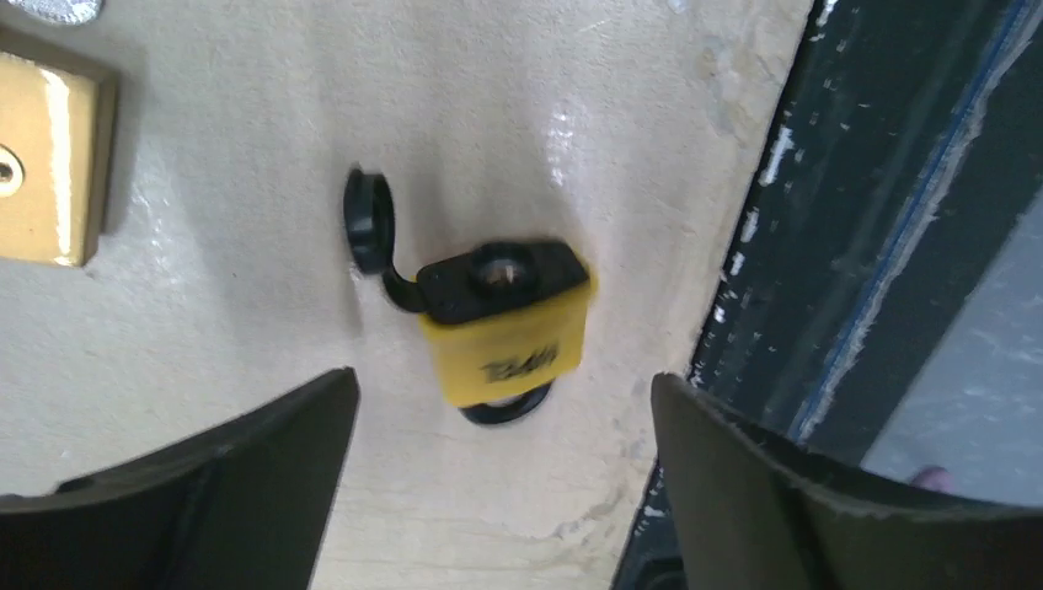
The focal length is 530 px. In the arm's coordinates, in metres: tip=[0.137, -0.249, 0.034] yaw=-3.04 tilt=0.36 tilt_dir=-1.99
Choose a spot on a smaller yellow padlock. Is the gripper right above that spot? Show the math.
Smaller yellow padlock: pixel (497, 298)
Going straight down, the gripper lands at: (499, 377)
Gap right in the picture ≈ 0.000 m
Gap up in the picture ≈ 0.024 m
Picture right, in the arm's axes = (cos(yaw), sin(yaw)) = (cos(-3.04), sin(-3.04)) = (-0.995, -0.101)
Picture up, in the arm's axes = (-sin(yaw), cos(yaw)) = (0.101, -0.995)
Move = gap right × picture right + gap up × picture up = 0.000 × (-0.995, -0.101) + 0.024 × (0.101, -0.995) = (0.002, -0.024) m
Target = tip + move = (0.137, -0.249) + (0.002, -0.024) = (0.139, -0.273) m
Distance to move = √(0.002² + (-0.024)²) = 0.024 m
Lined up (within 0.02 m)? 0.024 ≥ 0.02, so no
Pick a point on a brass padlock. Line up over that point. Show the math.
Brass padlock: pixel (55, 86)
Going straight down, the gripper lands at: (499, 377)
Gap right in the picture ≈ -0.085 m
Gap up in the picture ≈ 0.079 m
Picture right, in the arm's axes = (cos(yaw), sin(yaw)) = (cos(-3.04), sin(-3.04)) = (-0.995, -0.101)
Picture up, in the arm's axes = (-sin(yaw), cos(yaw)) = (0.101, -0.995)
Move = gap right × picture right + gap up × picture up = -0.085 × (-0.995, -0.101) + 0.079 × (0.101, -0.995) = (0.093, -0.070) m
Target = tip + move = (0.137, -0.249) + (0.093, -0.070) = (0.230, -0.319) m
Distance to move = √(0.093² + (-0.070)²) = 0.116 m
Lined up to begin with (within 0.02 m)? 0.116 ≥ 0.02, so no
